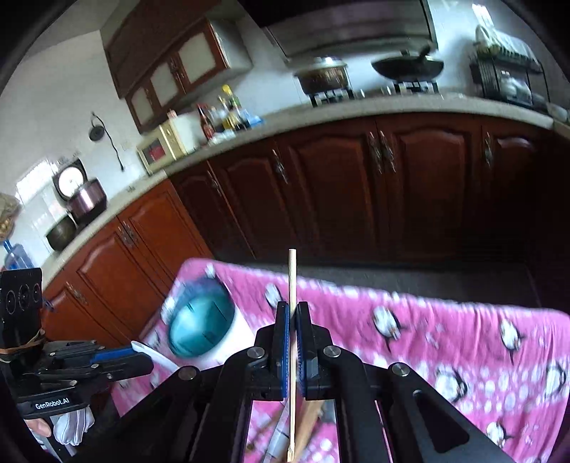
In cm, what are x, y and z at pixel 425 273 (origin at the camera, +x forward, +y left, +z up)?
(92.3, -67.7, -9.9)

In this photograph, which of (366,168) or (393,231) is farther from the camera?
(393,231)

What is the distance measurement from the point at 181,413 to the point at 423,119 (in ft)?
2.730

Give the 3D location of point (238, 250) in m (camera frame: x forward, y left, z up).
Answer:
(1.388, 0.311, 0.015)

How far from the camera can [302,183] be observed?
893mm

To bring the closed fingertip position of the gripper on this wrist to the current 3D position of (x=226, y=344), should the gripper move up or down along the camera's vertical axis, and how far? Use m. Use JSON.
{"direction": "down", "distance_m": 0.076}

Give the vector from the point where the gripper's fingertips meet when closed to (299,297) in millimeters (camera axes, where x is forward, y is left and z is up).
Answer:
(216, -18, -34)

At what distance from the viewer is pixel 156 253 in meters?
1.142

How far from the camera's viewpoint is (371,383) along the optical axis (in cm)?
6.3

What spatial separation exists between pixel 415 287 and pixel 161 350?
1.016 m

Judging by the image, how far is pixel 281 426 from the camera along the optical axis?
23.0 centimetres

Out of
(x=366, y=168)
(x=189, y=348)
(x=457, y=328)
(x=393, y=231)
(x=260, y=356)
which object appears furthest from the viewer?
(x=393, y=231)

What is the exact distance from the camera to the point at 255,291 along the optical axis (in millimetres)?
397

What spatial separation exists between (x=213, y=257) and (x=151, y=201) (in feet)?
2.058

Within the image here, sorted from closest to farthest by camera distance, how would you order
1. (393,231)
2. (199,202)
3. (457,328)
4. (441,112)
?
1. (457,328)
2. (441,112)
3. (393,231)
4. (199,202)

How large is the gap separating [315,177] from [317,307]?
65.9 centimetres

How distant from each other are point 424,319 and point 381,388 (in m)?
0.233

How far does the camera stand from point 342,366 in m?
0.068

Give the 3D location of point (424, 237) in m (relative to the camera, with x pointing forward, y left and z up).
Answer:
(0.813, -0.590, 0.067)

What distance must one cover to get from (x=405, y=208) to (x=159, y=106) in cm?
169.1

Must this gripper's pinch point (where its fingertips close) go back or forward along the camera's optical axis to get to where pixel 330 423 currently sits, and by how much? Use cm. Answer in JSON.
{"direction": "forward", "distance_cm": 8.7}

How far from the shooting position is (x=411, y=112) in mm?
523

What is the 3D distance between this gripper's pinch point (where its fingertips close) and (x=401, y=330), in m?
0.204

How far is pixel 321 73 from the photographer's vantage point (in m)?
0.667

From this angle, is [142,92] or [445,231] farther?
[142,92]

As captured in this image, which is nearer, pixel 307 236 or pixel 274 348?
pixel 274 348

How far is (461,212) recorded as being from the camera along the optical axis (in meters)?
0.657
